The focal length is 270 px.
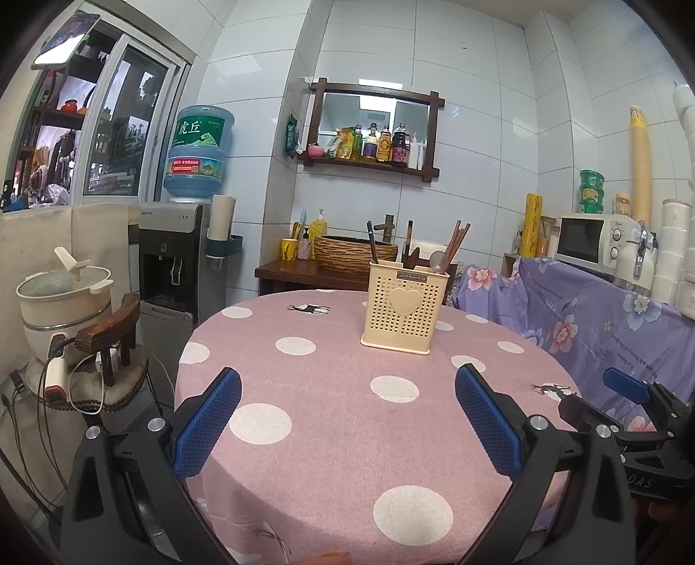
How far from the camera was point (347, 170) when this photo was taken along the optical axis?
1379mm

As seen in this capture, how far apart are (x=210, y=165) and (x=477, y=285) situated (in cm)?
117.2

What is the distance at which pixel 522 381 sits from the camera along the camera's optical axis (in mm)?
392

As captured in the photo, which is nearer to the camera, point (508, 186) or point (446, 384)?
point (446, 384)

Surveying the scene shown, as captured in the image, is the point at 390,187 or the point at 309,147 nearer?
the point at 309,147

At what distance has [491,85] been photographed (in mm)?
1146

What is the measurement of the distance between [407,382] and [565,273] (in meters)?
0.97

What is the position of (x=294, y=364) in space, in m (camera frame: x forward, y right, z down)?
(0.396, -0.083, 0.113)

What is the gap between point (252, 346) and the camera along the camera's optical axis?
1.414 ft

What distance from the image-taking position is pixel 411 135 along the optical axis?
4.068 feet

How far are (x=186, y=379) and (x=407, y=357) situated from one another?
367 mm

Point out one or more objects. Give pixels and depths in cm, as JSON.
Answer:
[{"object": "pink polka-dot cloth", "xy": [329, 425], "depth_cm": 27.7}]

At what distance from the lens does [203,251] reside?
889mm

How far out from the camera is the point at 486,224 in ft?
4.58

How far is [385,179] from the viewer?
4.521 feet

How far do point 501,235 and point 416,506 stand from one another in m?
1.60

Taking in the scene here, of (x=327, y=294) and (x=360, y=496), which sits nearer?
(x=360, y=496)

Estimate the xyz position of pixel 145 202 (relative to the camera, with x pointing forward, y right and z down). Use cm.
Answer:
(87.3, -89.4, -39.3)
